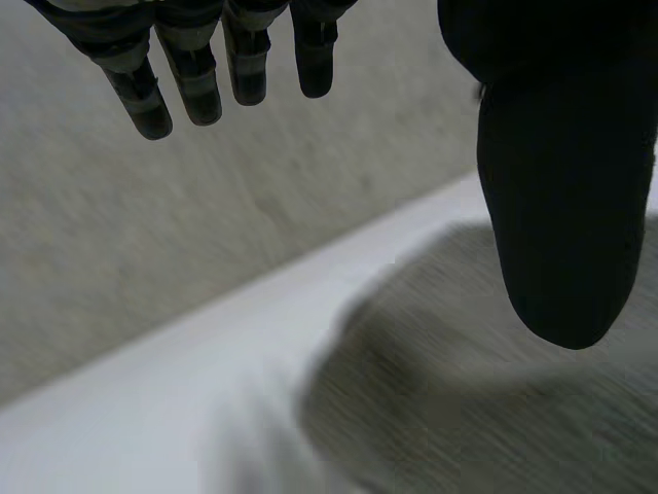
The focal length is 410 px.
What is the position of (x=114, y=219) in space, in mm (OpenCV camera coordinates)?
(-310, -44, 578)

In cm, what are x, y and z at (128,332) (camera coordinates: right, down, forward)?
(-30.0, 12.2, 59.6)

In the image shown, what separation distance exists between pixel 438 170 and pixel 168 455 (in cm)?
68.4

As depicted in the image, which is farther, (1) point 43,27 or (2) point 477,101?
(2) point 477,101

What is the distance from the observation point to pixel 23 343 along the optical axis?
54.5 cm

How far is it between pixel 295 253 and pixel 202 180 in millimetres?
193

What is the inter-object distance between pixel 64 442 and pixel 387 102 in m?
0.68

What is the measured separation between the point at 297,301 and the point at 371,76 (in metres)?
0.46

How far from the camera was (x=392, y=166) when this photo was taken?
2.483 feet

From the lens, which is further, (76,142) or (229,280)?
(229,280)

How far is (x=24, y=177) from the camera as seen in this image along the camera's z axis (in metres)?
0.53

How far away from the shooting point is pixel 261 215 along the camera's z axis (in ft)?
2.18

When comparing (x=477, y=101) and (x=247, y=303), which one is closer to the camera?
(x=247, y=303)

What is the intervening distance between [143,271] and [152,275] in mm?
14

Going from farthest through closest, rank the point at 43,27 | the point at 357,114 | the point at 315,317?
1. the point at 357,114
2. the point at 43,27
3. the point at 315,317

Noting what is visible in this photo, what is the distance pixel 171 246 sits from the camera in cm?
61.1

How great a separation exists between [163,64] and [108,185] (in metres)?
0.20

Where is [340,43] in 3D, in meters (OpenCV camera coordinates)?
(0.019, -0.359, 0.697)

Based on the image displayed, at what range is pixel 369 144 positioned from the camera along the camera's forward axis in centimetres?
73.5

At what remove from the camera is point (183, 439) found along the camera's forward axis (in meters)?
0.29

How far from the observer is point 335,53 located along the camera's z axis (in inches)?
27.37

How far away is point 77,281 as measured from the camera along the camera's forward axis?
565 mm

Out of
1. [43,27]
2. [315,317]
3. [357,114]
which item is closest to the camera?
[315,317]
